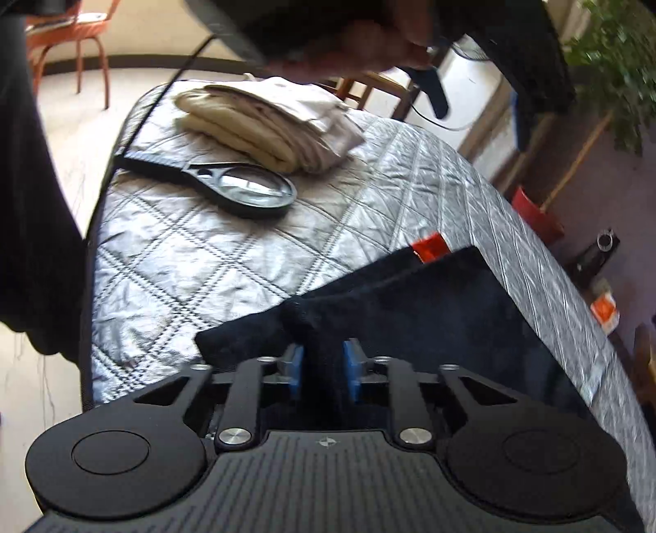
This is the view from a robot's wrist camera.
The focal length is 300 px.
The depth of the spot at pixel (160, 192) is 20.3 centimetres.
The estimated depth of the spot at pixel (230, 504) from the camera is 3.7 centimetres.
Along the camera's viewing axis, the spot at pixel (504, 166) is 90.4 centimetres out.
